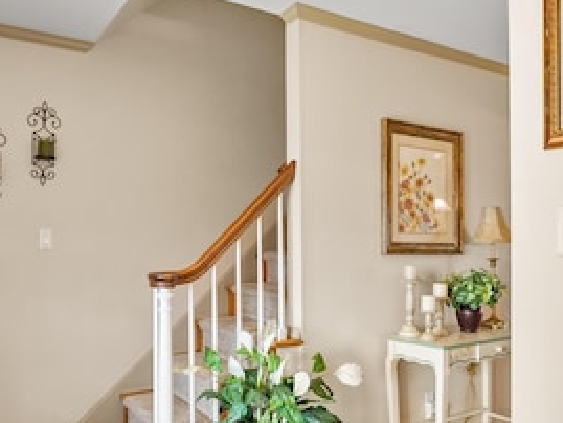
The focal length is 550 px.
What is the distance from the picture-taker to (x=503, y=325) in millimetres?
3090

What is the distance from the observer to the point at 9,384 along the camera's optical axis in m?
2.78

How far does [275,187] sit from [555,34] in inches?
60.1

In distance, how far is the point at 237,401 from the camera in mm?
2129

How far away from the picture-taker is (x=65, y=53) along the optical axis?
10.1ft

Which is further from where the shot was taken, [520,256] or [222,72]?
[222,72]

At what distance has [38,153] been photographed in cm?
292

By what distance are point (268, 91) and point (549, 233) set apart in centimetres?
288

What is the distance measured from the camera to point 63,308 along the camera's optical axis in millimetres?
2971

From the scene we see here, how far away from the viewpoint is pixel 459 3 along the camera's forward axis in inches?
102

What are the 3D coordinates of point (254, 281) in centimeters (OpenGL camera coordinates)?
(-18, -48, -360)

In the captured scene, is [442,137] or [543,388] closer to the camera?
[543,388]

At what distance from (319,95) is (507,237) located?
1387 millimetres

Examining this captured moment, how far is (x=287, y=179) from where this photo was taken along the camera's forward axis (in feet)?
8.55

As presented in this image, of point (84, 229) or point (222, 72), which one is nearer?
point (84, 229)

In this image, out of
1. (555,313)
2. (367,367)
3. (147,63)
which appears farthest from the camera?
(147,63)

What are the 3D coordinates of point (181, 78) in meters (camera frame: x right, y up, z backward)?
(-0.62, 0.80, -3.43)

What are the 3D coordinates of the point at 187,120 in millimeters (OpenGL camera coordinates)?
(-582, 548, -3439)

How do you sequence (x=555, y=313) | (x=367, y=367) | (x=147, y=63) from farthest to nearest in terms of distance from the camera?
1. (x=147, y=63)
2. (x=367, y=367)
3. (x=555, y=313)

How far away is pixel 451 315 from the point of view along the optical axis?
3144mm

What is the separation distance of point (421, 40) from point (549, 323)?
2214 millimetres

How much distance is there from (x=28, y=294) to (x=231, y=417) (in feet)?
4.70

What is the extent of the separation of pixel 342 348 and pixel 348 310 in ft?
0.62
